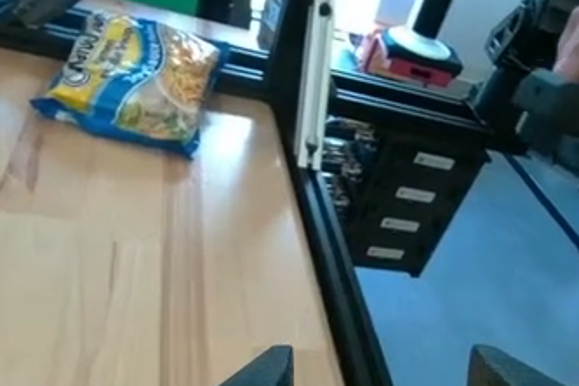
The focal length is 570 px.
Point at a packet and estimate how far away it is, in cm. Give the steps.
Pixel: (131, 87)
Edge pixels: (69, 60), (203, 102)
Size in pixels = √((203 - 69)² + (102 - 60)²) = 140 px
Physical size ≈ 10.0 cm
Distance from the camera = focal length × physical size / size in pixels = 570 × 10.0 / 140 = 40.7 cm
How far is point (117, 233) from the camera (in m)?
0.333
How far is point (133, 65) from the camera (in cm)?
41.7
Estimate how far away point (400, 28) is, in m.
2.768
